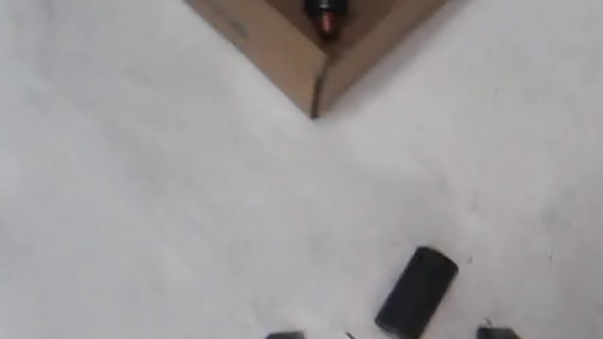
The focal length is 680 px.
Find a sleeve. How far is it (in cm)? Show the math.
Position in the image: (416, 294)
Edges: (393, 335), (441, 254)
Apparent span = sqrt((441 - 393)^2 + (335 - 254)^2) = 94 px
True span: about 3.3 cm
Depth = focal length * true span / apparent span = 680 * 3.3 / 94 = 23.9 cm
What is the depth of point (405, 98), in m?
0.25
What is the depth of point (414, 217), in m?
0.24
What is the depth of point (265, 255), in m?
0.23
